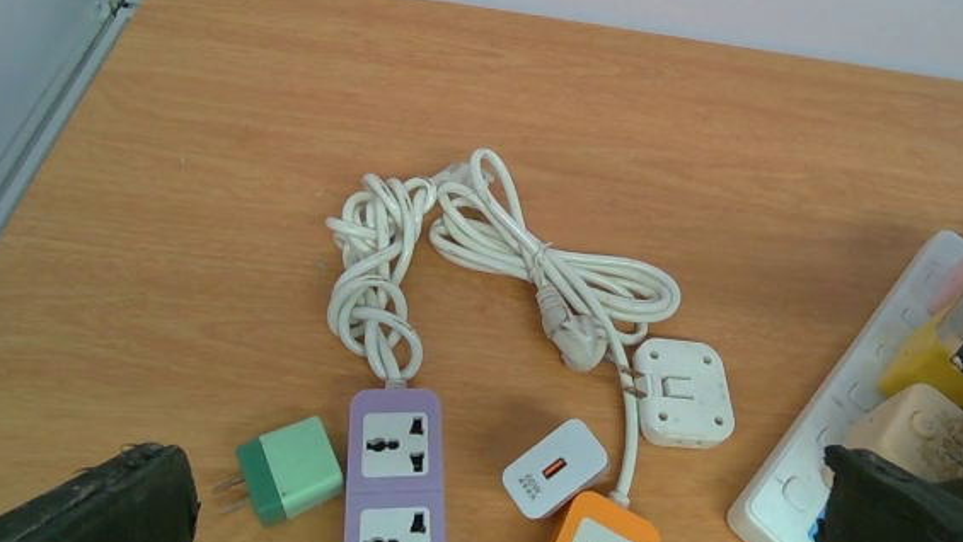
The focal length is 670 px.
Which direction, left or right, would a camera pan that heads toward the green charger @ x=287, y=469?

left

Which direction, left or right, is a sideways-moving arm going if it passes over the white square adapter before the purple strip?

left

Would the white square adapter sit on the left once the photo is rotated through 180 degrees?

yes

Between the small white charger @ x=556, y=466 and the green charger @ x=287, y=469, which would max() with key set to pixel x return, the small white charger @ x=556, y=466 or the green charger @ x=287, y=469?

the small white charger

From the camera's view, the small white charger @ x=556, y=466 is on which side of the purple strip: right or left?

right

